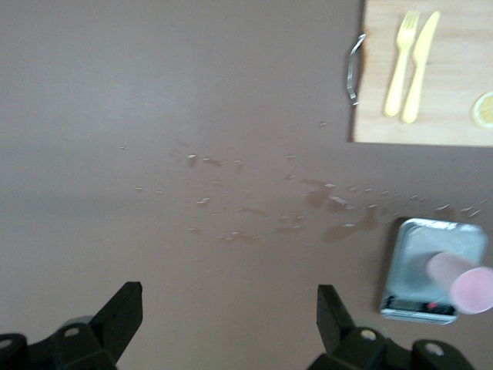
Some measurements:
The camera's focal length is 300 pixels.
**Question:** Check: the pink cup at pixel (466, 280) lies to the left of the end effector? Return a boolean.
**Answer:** false

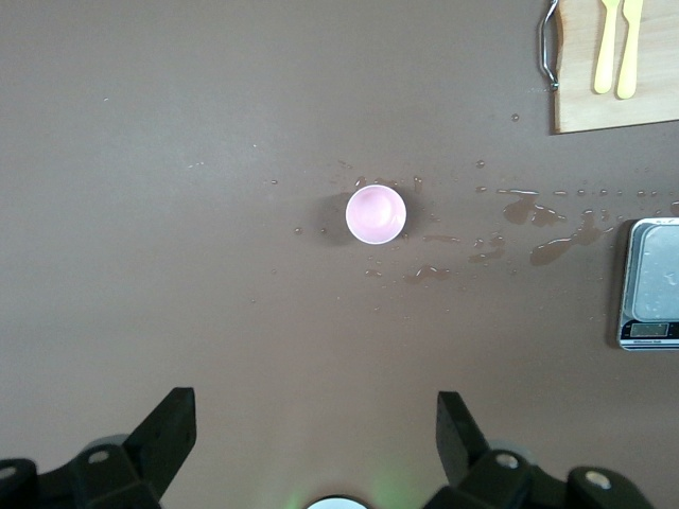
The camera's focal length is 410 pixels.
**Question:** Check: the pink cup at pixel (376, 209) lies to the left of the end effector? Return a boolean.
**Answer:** false

